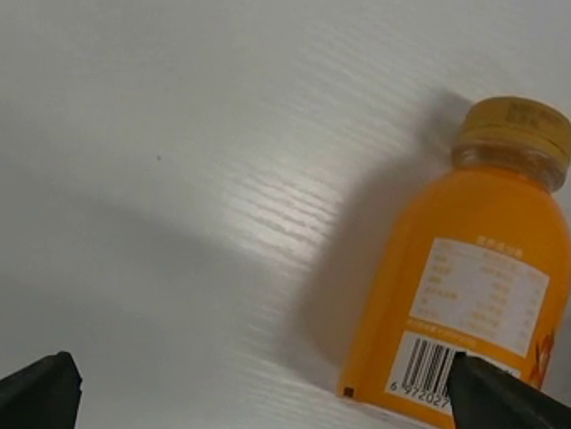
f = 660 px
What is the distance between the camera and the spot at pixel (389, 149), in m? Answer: 0.252 meters
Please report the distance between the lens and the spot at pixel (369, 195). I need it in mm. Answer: 251 millimeters
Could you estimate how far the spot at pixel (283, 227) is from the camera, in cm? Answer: 24.5 centimeters
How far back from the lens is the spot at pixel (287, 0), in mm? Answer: 241 millimeters
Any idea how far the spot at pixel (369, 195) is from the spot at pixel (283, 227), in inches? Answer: 1.4 inches
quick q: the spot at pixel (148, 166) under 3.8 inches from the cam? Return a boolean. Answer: false
